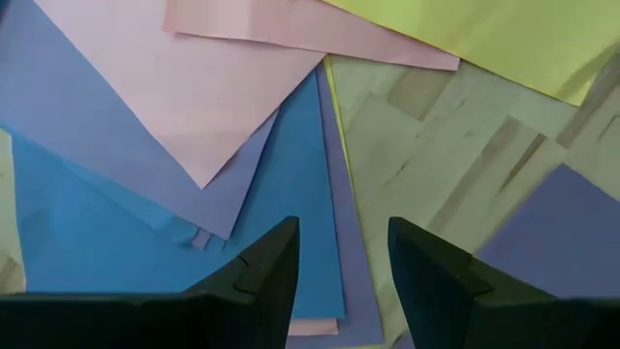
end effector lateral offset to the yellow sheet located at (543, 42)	Right by 6 inches.
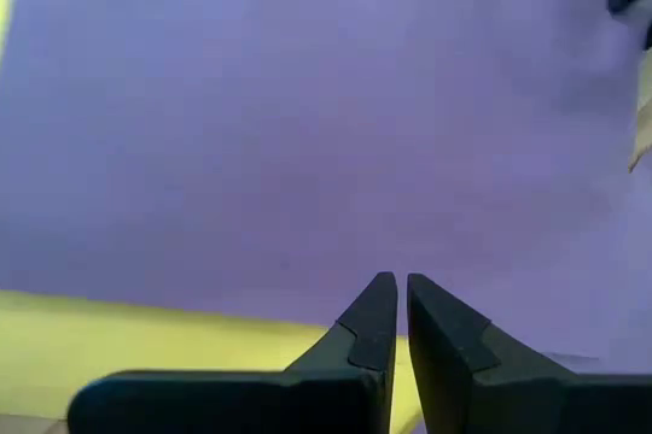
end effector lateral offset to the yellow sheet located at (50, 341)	Left by 5 inches.
